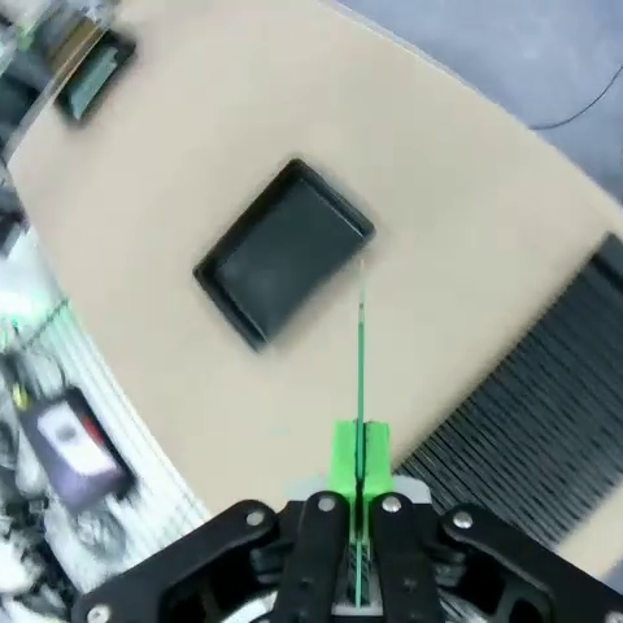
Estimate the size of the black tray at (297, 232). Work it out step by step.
Actual size ≈ 18.9 cm
Edges: (221, 310), (336, 193)
Apparent size = √((336 - 221)² + (310 - 193)²) = 164 px
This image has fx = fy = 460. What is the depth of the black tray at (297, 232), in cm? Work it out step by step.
Depth = focal length × actual size / apparent size = 460 × 18.9 / 164 = 53.0 cm
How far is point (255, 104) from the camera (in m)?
0.576
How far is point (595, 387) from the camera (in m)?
0.407
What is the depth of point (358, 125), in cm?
53.0
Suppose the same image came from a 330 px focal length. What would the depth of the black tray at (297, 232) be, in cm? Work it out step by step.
Depth = focal length × actual size / apparent size = 330 × 18.9 / 164 = 38.0 cm
